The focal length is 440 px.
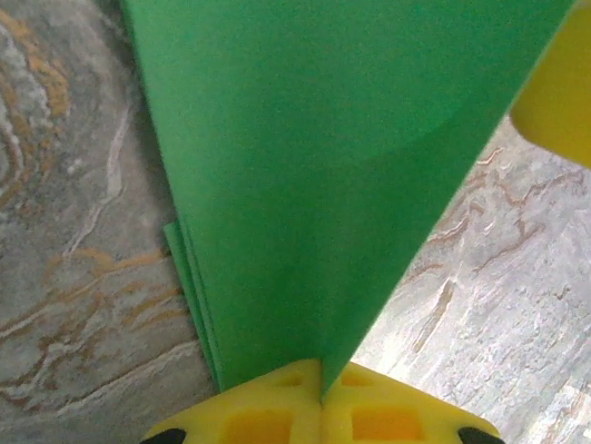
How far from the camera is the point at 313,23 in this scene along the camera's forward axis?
0.074m

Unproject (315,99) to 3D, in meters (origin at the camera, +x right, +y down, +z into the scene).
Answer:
(0.004, -0.022, 0.079)

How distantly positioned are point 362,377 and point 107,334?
0.147 ft

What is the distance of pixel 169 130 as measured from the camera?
0.073m

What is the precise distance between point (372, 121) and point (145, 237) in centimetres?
4.5

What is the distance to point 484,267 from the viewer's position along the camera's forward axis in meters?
0.141

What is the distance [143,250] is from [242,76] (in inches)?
1.35

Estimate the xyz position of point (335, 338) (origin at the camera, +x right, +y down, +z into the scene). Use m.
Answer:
(0.008, 0.023, 0.088)

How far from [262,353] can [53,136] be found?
5.4 cm

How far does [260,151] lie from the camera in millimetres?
79

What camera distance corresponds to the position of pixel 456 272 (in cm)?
13.2

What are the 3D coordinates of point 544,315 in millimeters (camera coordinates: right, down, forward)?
(102, 38, 174)

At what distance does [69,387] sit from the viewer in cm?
7.2

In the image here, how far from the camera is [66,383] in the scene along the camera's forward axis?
0.234ft

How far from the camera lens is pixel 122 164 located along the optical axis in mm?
72

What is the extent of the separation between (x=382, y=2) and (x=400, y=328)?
0.271 feet

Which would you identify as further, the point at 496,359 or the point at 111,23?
the point at 496,359

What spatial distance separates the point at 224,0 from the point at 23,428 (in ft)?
0.243

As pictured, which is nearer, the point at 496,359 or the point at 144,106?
the point at 144,106

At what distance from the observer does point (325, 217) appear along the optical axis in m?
0.085
